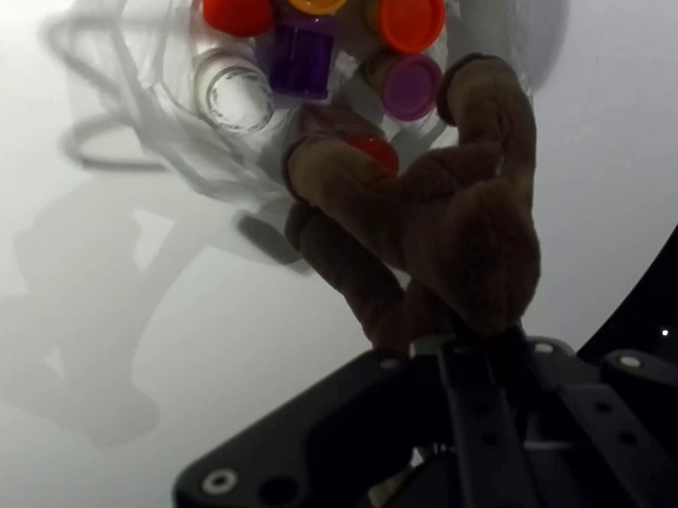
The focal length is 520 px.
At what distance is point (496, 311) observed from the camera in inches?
5.02

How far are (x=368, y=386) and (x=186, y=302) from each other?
0.39 m

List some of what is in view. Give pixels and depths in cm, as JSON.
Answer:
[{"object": "brown plush animal", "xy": [463, 229], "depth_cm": 12.6}]

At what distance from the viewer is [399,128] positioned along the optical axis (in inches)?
17.88

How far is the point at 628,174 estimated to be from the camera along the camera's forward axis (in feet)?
1.93

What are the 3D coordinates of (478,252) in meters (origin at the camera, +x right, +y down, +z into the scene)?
(0.034, 0.000, 0.125)

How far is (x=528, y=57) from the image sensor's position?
472mm

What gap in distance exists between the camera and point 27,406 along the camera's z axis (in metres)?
0.47

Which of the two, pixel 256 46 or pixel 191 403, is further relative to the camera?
pixel 191 403

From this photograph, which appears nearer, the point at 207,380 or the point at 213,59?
the point at 213,59

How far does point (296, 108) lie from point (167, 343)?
0.24 meters

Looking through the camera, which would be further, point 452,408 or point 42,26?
point 42,26

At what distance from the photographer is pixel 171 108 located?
1.204 feet

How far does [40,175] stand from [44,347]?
0.15 metres

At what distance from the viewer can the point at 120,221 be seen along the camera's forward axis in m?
0.42

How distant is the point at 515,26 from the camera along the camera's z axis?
0.40 metres

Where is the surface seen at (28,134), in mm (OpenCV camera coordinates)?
(-212, -82, 374)

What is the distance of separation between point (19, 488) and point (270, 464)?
1.776 feet
